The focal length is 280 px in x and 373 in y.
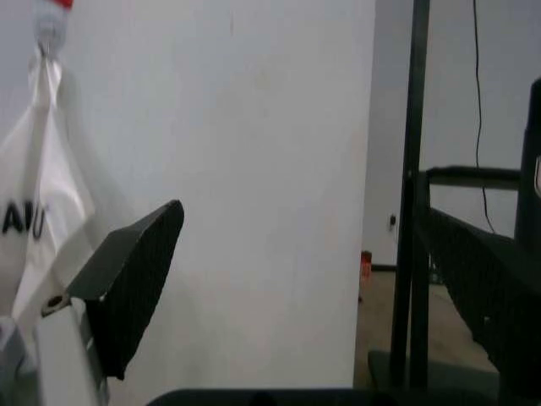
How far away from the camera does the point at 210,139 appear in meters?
0.436

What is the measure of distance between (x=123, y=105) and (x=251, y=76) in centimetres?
20.0

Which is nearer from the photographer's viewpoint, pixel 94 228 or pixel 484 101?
pixel 94 228

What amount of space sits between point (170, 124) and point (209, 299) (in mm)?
217

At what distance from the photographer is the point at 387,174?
2.700 metres

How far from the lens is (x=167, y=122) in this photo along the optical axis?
0.426 m

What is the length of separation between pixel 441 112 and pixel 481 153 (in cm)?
42.9

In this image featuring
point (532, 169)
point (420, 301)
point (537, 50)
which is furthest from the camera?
point (537, 50)

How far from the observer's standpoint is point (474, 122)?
232.9cm

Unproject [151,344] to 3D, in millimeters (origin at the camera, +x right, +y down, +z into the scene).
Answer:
(-183, 165, 431)

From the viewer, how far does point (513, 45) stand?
7.487ft

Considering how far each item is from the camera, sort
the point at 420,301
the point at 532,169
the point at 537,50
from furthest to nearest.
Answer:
1. the point at 537,50
2. the point at 420,301
3. the point at 532,169

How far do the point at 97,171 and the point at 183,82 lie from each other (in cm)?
16.5

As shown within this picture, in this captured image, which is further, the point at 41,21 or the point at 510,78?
the point at 510,78

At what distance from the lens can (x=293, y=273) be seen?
0.464m

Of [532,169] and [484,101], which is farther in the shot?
[484,101]

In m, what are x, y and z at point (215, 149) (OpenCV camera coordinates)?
(-0.082, -0.068, 0.438)

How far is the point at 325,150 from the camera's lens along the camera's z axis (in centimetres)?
46.8

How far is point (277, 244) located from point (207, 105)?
0.203m

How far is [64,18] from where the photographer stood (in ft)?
1.308

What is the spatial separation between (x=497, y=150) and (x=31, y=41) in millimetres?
3027

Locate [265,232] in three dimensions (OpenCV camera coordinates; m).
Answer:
(-0.004, 0.033, 0.454)

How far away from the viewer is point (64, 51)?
0.400 meters
